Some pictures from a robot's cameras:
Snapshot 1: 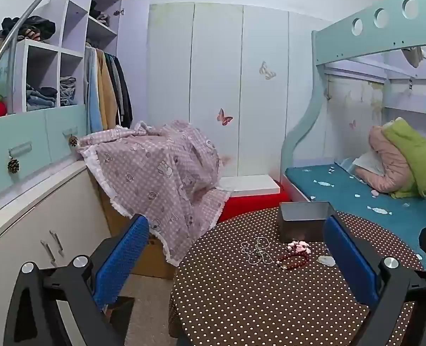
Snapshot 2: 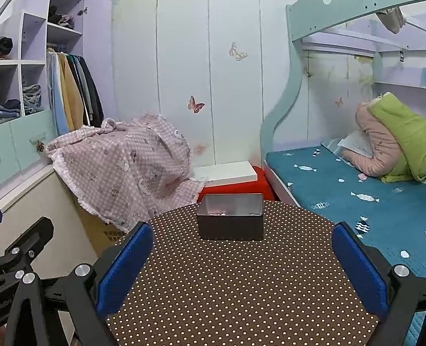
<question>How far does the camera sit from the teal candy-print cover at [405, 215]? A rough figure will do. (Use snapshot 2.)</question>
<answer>770 mm</answer>
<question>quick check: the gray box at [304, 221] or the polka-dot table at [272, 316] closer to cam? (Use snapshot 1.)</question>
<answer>The polka-dot table</answer>
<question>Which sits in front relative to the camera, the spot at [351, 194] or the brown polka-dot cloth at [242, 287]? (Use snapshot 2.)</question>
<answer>The brown polka-dot cloth at [242, 287]</answer>
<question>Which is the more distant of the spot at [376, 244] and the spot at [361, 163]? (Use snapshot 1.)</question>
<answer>The spot at [361, 163]</answer>
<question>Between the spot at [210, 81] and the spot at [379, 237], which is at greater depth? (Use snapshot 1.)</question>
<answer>The spot at [210, 81]</answer>
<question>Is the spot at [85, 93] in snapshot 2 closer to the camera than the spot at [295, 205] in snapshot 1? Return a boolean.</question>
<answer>False</answer>
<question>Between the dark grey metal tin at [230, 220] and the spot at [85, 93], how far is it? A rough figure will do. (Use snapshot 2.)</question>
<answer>1387 mm</answer>
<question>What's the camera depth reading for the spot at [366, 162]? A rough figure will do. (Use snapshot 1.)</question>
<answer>1392 mm</answer>
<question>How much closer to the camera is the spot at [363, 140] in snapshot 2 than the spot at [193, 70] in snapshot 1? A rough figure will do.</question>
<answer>260 mm</answer>
